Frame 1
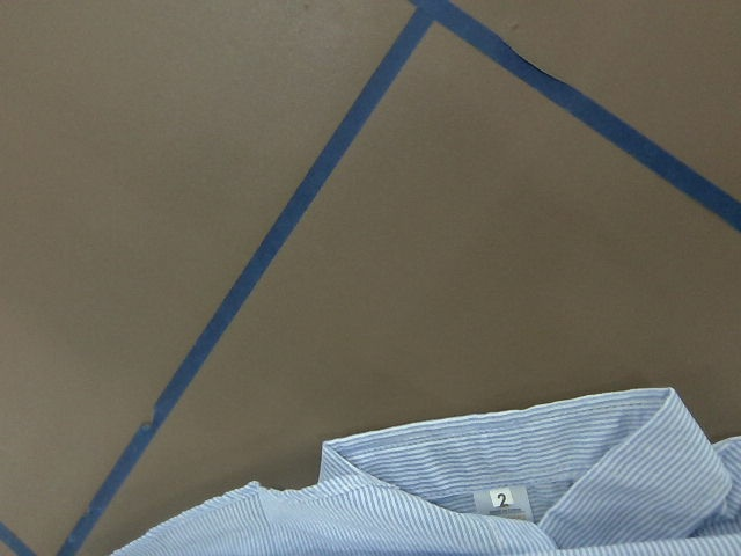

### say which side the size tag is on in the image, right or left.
right

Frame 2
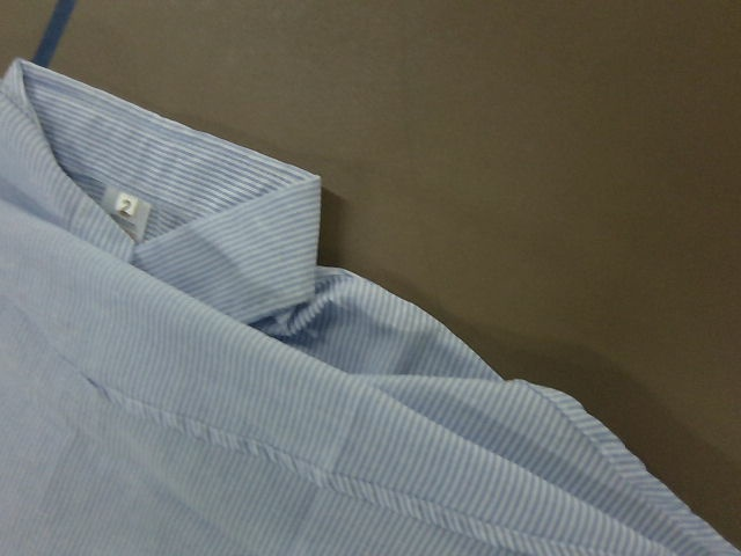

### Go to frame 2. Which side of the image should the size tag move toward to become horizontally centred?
right

